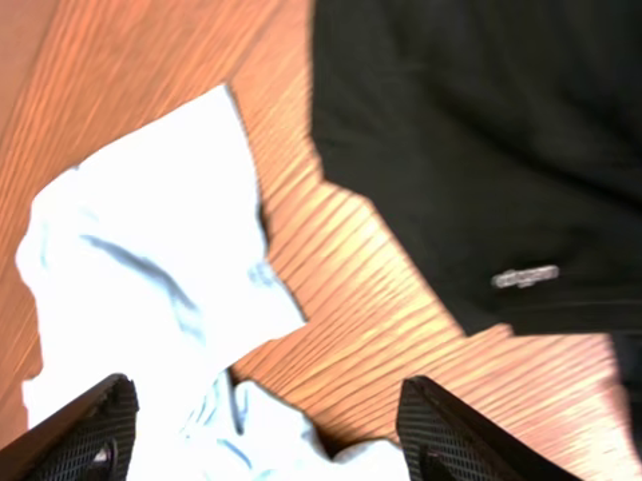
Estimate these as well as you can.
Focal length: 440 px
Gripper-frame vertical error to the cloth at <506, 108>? 3.9 centimeters up
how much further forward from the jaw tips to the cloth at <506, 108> 16.8 centimeters
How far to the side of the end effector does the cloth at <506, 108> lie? 12.7 centimeters to the right
